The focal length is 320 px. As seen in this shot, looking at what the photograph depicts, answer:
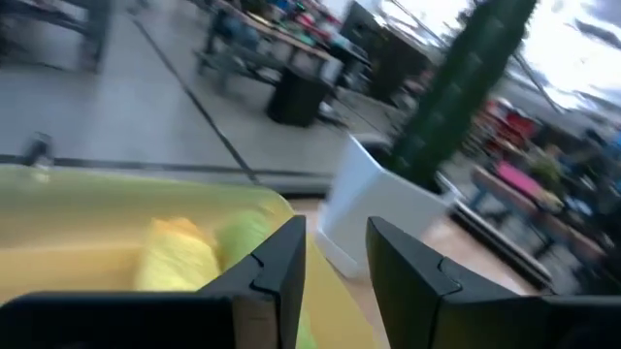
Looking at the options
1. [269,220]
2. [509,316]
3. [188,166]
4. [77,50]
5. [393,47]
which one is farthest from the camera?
[393,47]

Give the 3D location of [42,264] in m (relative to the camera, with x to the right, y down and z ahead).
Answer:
(-0.182, 0.058, 0.209)

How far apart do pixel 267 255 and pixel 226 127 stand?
260.7 centimetres

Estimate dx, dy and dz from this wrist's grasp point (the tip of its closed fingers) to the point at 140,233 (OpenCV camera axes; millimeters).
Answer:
(-148, 25, 140)

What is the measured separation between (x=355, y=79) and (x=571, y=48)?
2.447 meters

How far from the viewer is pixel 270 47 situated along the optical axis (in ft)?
10.413

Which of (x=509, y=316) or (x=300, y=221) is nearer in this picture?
(x=509, y=316)

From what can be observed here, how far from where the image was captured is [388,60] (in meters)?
3.823

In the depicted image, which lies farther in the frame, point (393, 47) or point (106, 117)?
point (393, 47)

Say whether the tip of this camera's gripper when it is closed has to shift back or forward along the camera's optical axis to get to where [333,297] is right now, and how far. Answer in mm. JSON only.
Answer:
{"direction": "forward", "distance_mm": 133}

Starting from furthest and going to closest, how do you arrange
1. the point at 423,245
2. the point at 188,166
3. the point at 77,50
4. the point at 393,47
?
the point at 393,47 → the point at 77,50 → the point at 188,166 → the point at 423,245

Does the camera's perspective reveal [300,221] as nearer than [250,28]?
Yes

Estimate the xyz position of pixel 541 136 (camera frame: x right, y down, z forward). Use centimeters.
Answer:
(261.3, -47.3, 355.2)

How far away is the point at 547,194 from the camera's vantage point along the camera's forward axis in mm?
1378

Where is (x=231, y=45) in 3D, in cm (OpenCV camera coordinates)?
(-79.6, -129.2, 304.7)

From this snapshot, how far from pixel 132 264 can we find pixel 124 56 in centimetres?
328.1

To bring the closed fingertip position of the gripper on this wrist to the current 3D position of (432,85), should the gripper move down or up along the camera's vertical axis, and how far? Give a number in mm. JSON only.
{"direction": "up", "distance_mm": 112}

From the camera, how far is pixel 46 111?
1.746 metres

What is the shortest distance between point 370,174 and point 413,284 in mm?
247

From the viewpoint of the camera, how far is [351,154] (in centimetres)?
35.8

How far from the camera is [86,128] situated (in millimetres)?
1786

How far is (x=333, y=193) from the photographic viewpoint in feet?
1.272

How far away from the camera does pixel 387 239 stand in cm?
8.6

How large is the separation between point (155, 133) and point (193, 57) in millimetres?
1811

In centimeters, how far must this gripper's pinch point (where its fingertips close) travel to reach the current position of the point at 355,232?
24.6

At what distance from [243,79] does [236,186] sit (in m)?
3.727

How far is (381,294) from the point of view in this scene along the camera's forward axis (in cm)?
8.9
